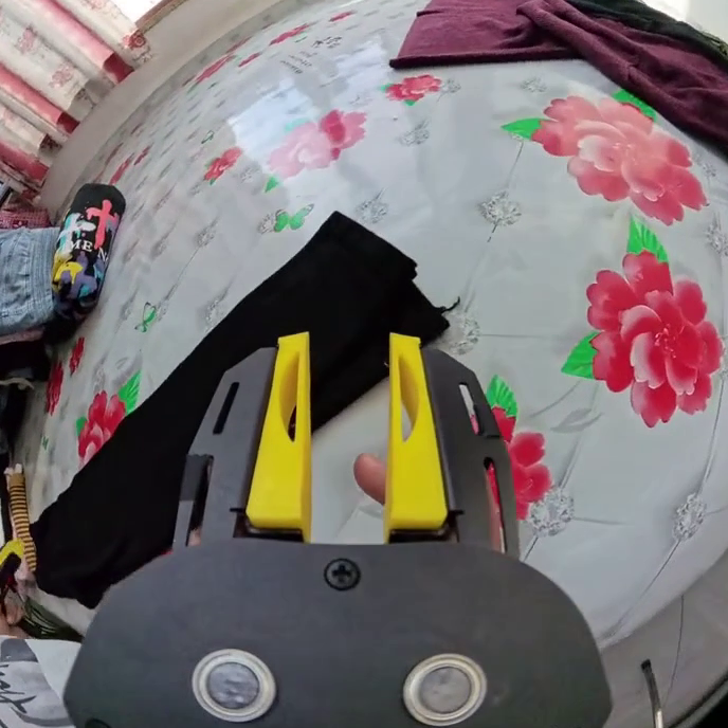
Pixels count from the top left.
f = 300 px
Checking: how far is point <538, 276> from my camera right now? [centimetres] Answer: It's 23.9 cm away.
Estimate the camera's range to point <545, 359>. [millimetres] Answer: Its depth is about 224 mm.
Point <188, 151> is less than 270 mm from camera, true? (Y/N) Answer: N
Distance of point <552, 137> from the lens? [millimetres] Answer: 261 mm, roughly.
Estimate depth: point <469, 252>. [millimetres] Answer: Approximately 266 mm.
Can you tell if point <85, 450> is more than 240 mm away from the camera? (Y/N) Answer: Y
